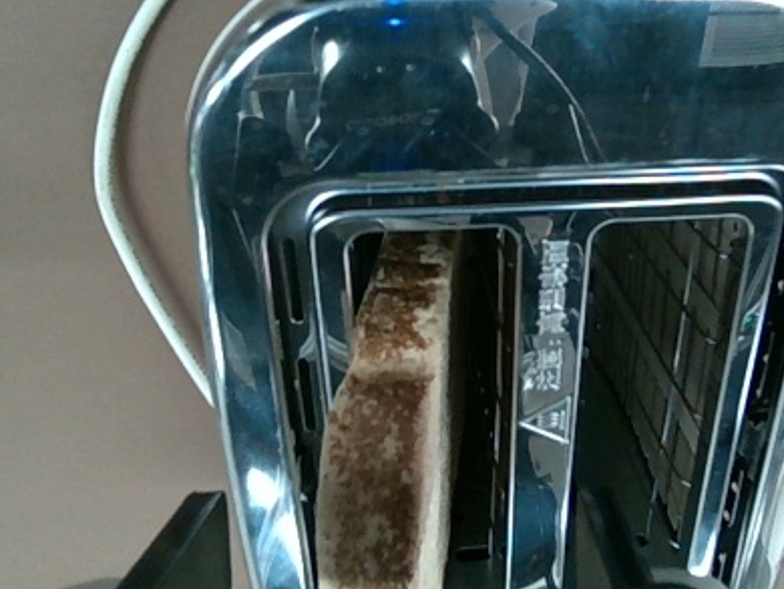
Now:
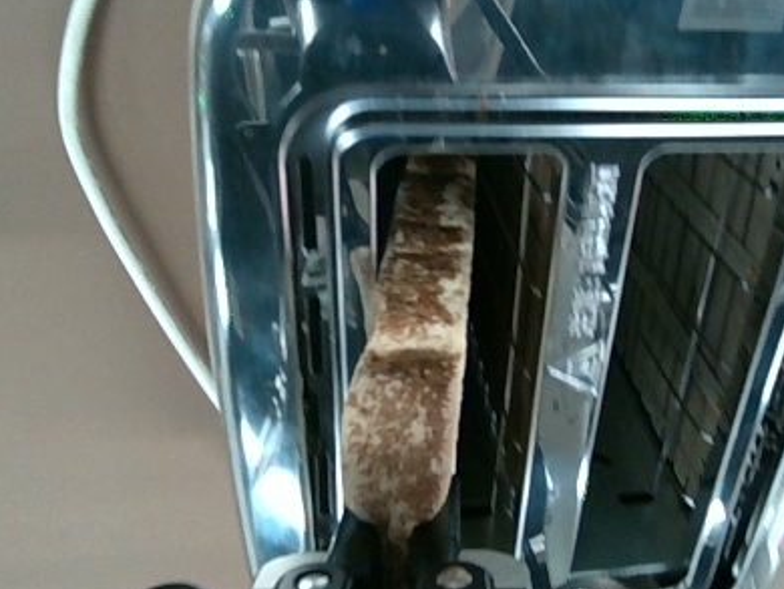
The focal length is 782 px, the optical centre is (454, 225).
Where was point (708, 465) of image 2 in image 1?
[687, 510]
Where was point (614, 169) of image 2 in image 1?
[564, 240]
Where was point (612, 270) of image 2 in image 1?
[571, 330]
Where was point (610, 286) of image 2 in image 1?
[571, 345]
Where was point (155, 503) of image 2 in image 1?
hidden
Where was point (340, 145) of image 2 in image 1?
[317, 228]
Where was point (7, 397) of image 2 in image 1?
[51, 442]
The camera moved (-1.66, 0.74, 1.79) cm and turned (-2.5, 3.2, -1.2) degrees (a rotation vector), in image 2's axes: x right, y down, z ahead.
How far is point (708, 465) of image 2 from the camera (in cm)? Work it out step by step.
Match in image 1: (687, 510)
Lens distortion: small
Corrected for the turn = (687, 510) rotated by (2.5, -3.2, 1.2) degrees = (632, 472)
Shift in x = 632 - 708 = -76 px
Pixels from centre = 632 - 454 = 178 px
Depth = (focal length * move right - pixels from centre * move ahead) / shift = (782 * (-1.66) - 178 * 1.79) / (-76) = (-1298.12 - 318.62) / (-76) = -1616.74 / (-76) = 21.3 cm
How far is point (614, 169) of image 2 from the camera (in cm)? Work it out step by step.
Match in image 1: (564, 240)
Lens distortion: small
Corrected for the turn = (564, 240) rotated by (2.5, -3.2, 1.2) degrees = (520, 208)
Shift in x = 520 - 614 = -94 px
Pixels from centre = 520 - 454 = 66 px
Depth = (focal length * move right - pixels from centre * move ahead) / shift = (782 * (-1.66) - 66 * 1.79) / (-94) = (-1298.12 - 118.14) / (-94) = -1416.26 / (-94) = 15.1 cm
